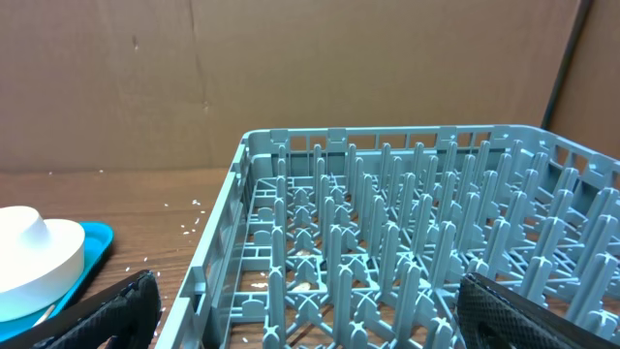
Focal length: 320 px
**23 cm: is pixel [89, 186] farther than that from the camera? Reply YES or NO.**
YES.

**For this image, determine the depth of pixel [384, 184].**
About 48.7 cm.

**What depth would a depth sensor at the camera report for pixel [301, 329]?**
About 28.9 cm.

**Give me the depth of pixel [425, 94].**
About 59.1 cm.

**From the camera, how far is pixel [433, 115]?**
About 61.1 cm.

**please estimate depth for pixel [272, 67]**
About 55.4 cm.

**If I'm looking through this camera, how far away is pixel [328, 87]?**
About 57.6 cm.

